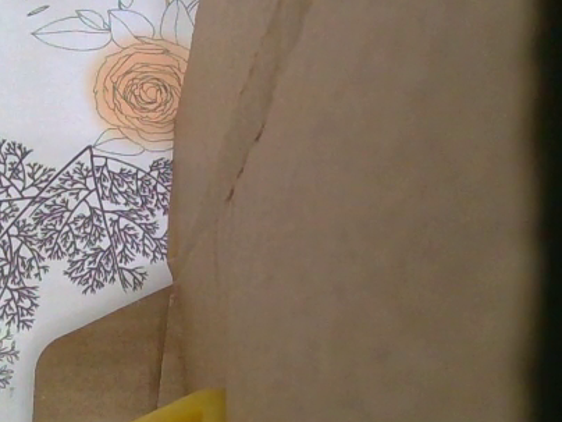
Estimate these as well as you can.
How far is the surface at (345, 41) from me, looking through this camera? I need it in cm. No need to be exact. Number only.

6

Checking: how far is the surface at (103, 116) from my camera right now? I need it in cm. No need to be exact. Number only.

17

Which object has the greater depth, the surface at (82, 216) or the surface at (14, 397)?

surface at (82, 216)

Tell me the distance from the viewpoint to the surface at (319, 98). I need it in cm. No need to be exact. Number only.

6

What's the z-distance of the surface at (554, 110) from the camera? I need it in cm. No need to be exact. Number only.

4

Is the gap between the camera and the surface at (267, 329) smaller than 4 centimeters? Write 1 for yes and 0 for no.

0

